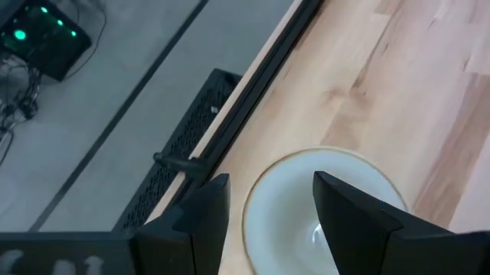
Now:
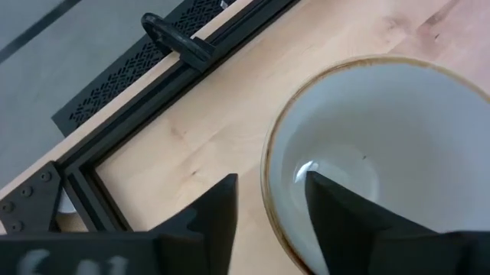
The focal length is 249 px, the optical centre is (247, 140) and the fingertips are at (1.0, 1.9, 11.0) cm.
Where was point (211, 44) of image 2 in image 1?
[204, 158]
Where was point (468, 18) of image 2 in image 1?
[381, 73]
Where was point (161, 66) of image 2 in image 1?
[175, 184]
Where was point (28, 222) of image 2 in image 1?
out of view
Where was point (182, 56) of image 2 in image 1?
[187, 174]
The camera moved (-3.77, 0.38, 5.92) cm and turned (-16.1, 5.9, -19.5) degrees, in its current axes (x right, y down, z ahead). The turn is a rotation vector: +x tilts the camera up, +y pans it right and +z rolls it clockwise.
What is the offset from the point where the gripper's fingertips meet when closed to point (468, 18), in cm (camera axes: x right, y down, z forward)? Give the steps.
In image 1: (381, 73)
Lens distortion: small
Corrected for the turn = (381, 73) rotated by (16.1, -5.9, 19.5) degrees = (387, 47)
Parallax in x = 387 - 468 = -81 px
Pixels from centre = 387 - 247 = 140 px
Depth = (focal length × move right - pixels from centre × move ahead) / parallax = (249 × (-3.77) - 140 × 5.92) / (-81) = (-938.73 - 828.8) / (-81) = -1767.53 / (-81) = 21.8 cm
Right of the camera ≈ 19.6 cm
Down from the camera ≈ -10.9 cm
From the fingertips = (right, down, depth) - fingertips = (19.6, -10.9, 21.8) - (1.0, 1.9, 11.0) = (18.6, -12.8, 10.8) cm
Between the fingers? no
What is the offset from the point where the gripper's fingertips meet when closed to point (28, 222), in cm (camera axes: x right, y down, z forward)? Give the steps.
In image 1: out of view, so can't triangulate
Depth by eye ≈ 20.5 cm
Right of the camera ≈ -18.3 cm
Down from the camera ≈ 6.9 cm
From the fingertips = (right, down, depth) - fingertips = (-18.3, 6.9, 20.5) - (1.0, 1.9, 11.0) = (-19.3, 5.0, 9.5) cm
Between the fingers? no
